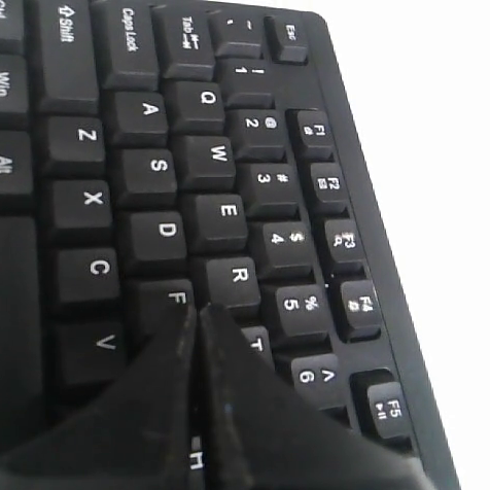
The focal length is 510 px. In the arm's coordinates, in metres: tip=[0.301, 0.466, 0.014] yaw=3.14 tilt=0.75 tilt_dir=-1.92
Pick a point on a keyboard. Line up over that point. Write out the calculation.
Keyboard: at (103, 164)
Where the gripper would land: (192, 369)
Error right in the image ≈ -0.024 m
Error up in the image ≈ 0.052 m
Image right, in the arm's axes = (cos(yaw), sin(yaw)) = (cos(3.14), sin(3.14)) = (-1.000, 0.002)
Image up, in the arm's axes = (-sin(yaw), cos(yaw)) = (-0.002, -1.000)
Move = error right × image right + error up × image up = -0.024 × (-1.000, 0.002) + 0.052 × (-0.002, -1.000) = (0.024, -0.052) m
Target = tip + move = (0.301, 0.466) + (0.024, -0.052) = (0.325, 0.414) m
Length of the move = √(0.024² + (-0.052)²) = 0.057 m
Lined up before the move (within 0.02 m)? 0.057 ≥ 0.02, so no
